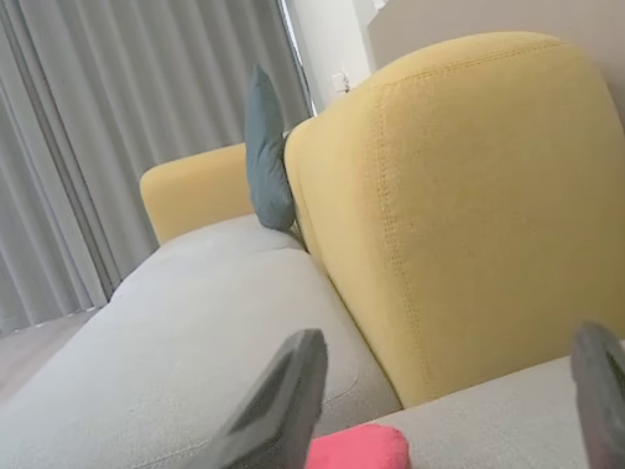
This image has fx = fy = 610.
1. Is it more than 10 ft from the camera to the point at <239, 36>?
(A) Yes
(B) No
A
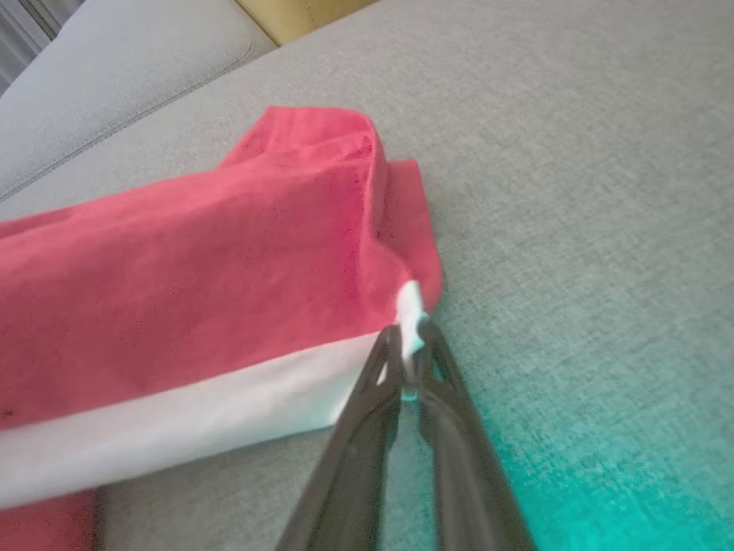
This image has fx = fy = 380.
2. Is it more than 1 ft from the camera to the point at <311, 137>?
(A) No
(B) Yes
A
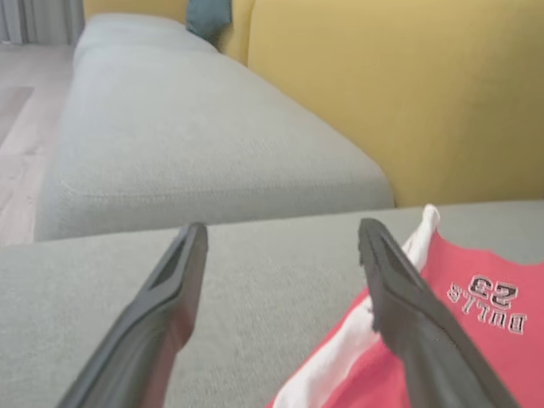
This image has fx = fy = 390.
3. Is it more than 1.3 ft from the camera to the point at <193, 173>?
(A) No
(B) Yes
B
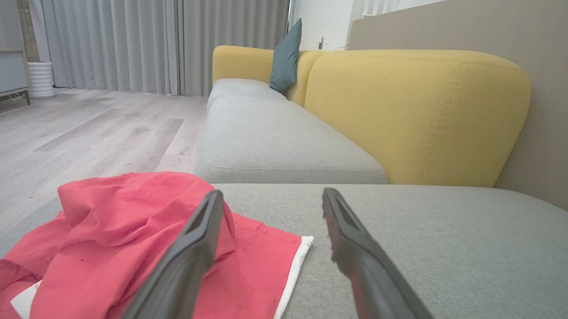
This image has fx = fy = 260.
4. Is it more than 4 ft from the camera to the point at <94, 113>?
(A) Yes
(B) No
A
